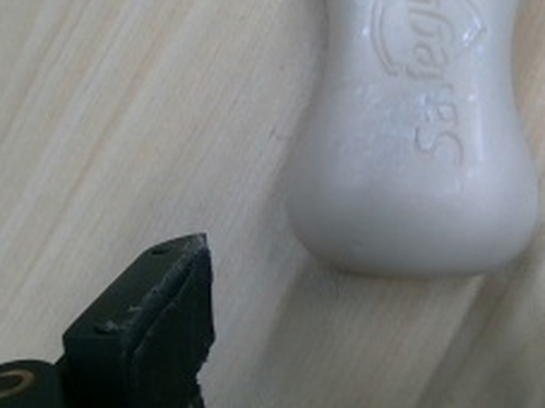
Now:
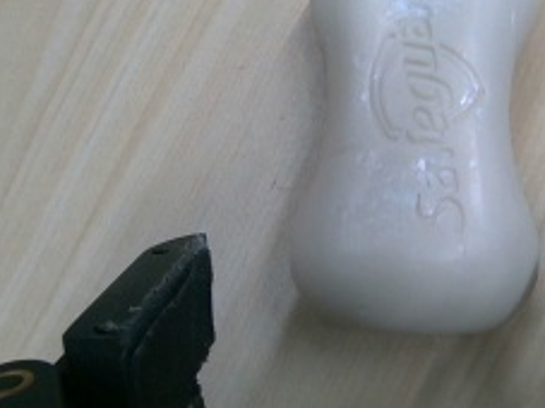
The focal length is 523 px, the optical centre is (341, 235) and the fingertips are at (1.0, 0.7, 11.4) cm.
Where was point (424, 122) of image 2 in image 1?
[424, 58]
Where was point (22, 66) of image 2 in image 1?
[22, 13]
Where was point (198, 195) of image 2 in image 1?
[195, 143]
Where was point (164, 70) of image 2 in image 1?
[164, 19]
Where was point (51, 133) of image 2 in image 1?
[49, 80]
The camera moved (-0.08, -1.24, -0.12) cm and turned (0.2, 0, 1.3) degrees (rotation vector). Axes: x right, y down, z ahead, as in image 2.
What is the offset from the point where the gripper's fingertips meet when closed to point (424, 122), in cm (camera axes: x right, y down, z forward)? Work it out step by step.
Same point in image 1: (424, 58)
Lens distortion: small
With the camera's turn undone = (424, 58) rotated by (-0.2, 0, -1.3) degrees = (420, 58)
Disparity in y = 58 - 122 = -64 px
Pixels from centre = 58 - 235 = -177 px
Depth = (focal length · move down - pixels from centre · move ahead) / disparity = (523 · (-1.24) - (-177) · (-0.12)) / (-64) = (-648.52 - 21.24) / (-64) = -669.76 / (-64) = 10.5 cm
Right of the camera = (x - centre x) · depth / focal length = (424 - 341) · 10.5 / 523 = 1.7 cm
Down from the camera = (y - centre y) · depth / focal length = (122 - 235) · 10.5 / 523 = -2.3 cm
From the fingertips = (right, down, depth) - fingertips = (1.7, -2.3, 10.5) - (1.0, 0.7, 11.4) = (0.7, -3.0, -0.9) cm
Between the fingers? no
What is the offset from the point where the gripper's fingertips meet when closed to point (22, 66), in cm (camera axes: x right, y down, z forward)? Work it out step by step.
Same point in image 1: (22, 13)
Lens distortion: small
With the camera's turn undone = (22, 13) rotated by (-0.2, 0, -1.3) degrees = (18, 22)
Disparity in y = 22 - 66 = -44 px
Pixels from centre = 22 - 235 = -213 px
Depth = (focal length · move down - pixels from centre · move ahead) / disparity = (523 · (-1.24) - (-213) · (-0.12)) / (-44) = (-648.52 - 25.56) / (-44) = -674.08 / (-44) = 15.3 cm
Right of the camera = (x - centre x) · depth / focal length = (22 - 341) · 15.3 / 523 = -9.3 cm
Down from the camera = (y - centre y) · depth / focal length = (66 - 235) · 15.3 / 523 = -4.9 cm
From the fingertips = (right, down, depth) - fingertips = (-9.3, -4.9, 15.3) - (1.0, 0.7, 11.4) = (-10.3, -5.6, 3.9) cm
Between the fingers? no
